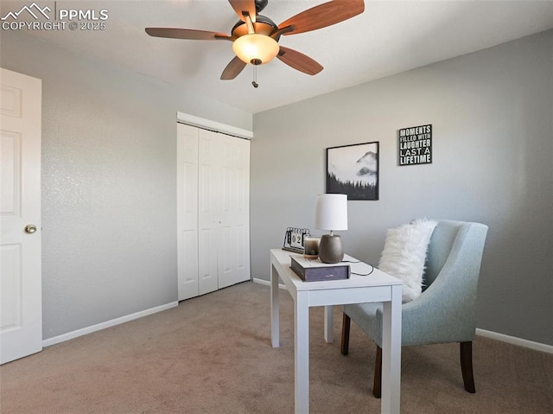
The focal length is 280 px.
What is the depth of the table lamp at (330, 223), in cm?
154.4
